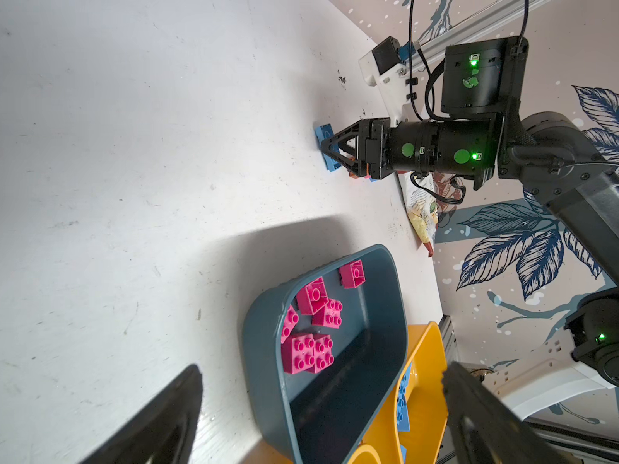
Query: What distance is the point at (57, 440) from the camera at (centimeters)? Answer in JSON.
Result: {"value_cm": 15.7}
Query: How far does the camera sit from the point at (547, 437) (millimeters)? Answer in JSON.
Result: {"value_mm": 656}
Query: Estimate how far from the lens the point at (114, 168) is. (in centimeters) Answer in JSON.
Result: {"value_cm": 19.4}
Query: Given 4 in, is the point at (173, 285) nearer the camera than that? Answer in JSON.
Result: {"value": false}
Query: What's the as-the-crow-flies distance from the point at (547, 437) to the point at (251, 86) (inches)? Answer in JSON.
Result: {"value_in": 39.9}
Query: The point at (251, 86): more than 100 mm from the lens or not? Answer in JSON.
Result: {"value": true}
